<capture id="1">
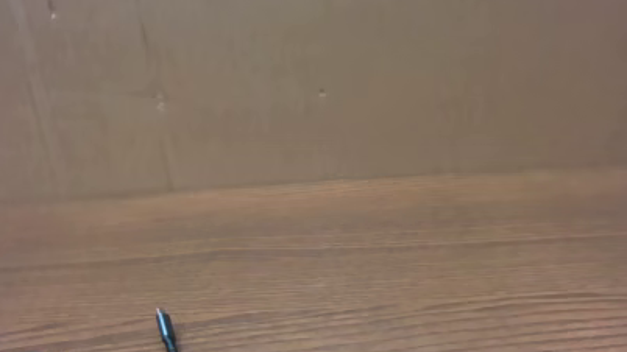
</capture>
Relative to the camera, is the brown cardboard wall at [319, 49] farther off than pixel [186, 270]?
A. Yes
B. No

A

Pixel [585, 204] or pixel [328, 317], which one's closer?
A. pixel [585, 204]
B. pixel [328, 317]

B

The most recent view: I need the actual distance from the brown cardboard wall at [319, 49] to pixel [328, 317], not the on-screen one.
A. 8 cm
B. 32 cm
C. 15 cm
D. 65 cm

B

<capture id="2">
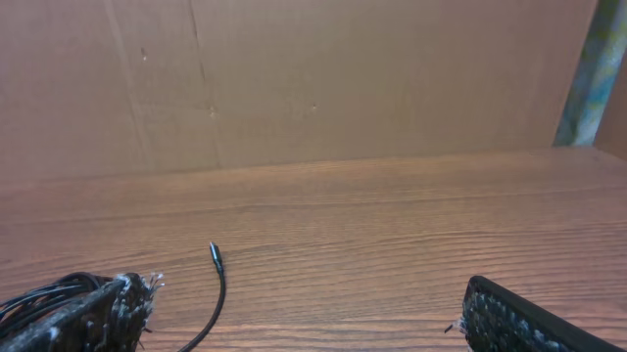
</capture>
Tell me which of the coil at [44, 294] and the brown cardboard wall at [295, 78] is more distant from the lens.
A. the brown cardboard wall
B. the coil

A

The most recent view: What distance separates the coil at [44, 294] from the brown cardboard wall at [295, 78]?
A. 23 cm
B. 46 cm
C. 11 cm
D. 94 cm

B

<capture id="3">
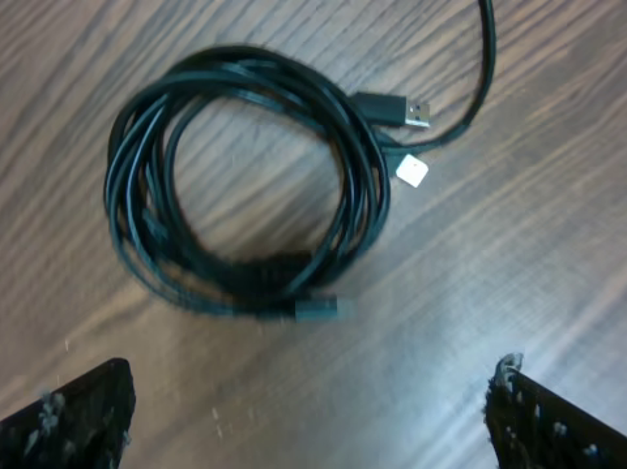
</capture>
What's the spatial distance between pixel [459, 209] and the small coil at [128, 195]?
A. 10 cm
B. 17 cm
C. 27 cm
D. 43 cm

B

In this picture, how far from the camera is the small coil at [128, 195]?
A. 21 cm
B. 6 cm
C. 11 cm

A

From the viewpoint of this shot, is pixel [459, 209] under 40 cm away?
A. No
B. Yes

B

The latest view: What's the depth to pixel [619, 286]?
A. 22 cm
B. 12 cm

A

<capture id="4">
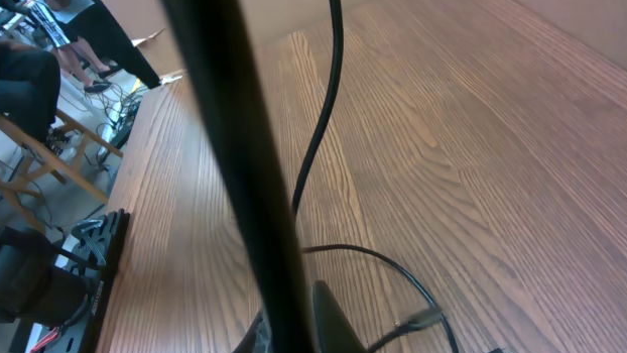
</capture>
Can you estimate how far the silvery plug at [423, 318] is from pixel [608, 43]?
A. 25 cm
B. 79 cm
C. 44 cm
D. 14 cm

C

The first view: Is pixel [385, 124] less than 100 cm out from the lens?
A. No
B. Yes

B

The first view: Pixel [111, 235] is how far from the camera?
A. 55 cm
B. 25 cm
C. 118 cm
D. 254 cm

A

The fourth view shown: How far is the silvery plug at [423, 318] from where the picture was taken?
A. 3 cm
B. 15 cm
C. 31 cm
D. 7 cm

C

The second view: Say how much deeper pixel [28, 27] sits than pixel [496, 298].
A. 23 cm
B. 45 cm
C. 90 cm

B

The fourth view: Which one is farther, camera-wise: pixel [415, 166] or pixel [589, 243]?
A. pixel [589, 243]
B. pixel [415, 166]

B

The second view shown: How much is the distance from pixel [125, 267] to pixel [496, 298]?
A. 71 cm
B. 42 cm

B

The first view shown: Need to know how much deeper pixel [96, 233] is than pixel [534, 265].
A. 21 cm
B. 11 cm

B

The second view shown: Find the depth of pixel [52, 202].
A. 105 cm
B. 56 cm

B

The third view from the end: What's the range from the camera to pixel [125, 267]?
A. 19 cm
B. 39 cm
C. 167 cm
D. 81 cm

B

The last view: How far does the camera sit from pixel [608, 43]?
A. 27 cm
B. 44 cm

B

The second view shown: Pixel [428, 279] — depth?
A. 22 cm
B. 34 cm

B

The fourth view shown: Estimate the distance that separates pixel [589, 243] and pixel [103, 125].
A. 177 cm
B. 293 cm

B

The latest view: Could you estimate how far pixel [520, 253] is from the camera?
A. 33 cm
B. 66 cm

A

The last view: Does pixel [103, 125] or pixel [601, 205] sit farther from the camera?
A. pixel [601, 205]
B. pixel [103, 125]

B

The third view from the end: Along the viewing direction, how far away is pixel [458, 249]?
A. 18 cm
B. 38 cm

B

